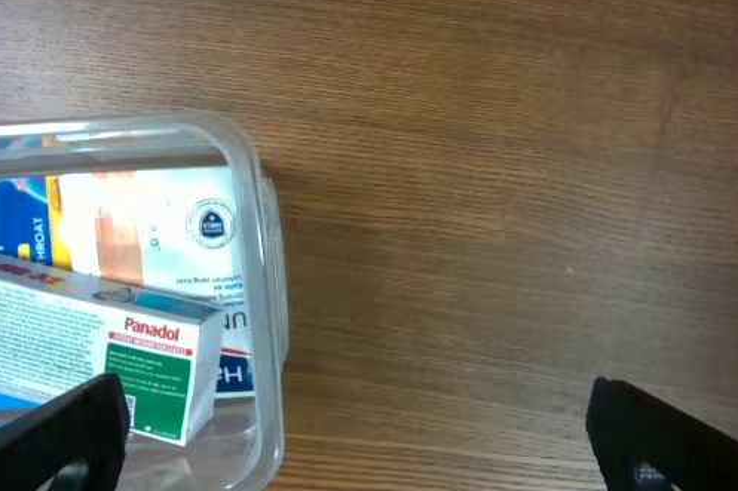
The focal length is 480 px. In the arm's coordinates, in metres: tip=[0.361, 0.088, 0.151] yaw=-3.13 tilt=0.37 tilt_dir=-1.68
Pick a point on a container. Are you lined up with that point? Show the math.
Container: at (63, 152)
Going straight down, the gripper lands at: (356, 268)
Offset right in the picture ~ -0.131 m
Offset up in the picture ~ 0.058 m
Picture right, in the arm's axes = (cos(yaw), sin(yaw)) = (cos(-3.13), sin(-3.13)) = (-1.000, -0.012)
Picture up, in the arm's axes = (-sin(yaw), cos(yaw)) = (0.012, -1.000)
Move = offset right * picture right + offset up * picture up = -0.131 * (-1.000, -0.012) + 0.058 * (0.012, -1.000) = (0.132, -0.056) m
Target = tip + move = (0.361, 0.088) + (0.132, -0.056) = (0.493, 0.032) m
Length of the move = sqrt(0.132**2 + (-0.056)**2) = 0.143 m
Lined up (within 0.02 m)? 0.143 >= 0.02, so no
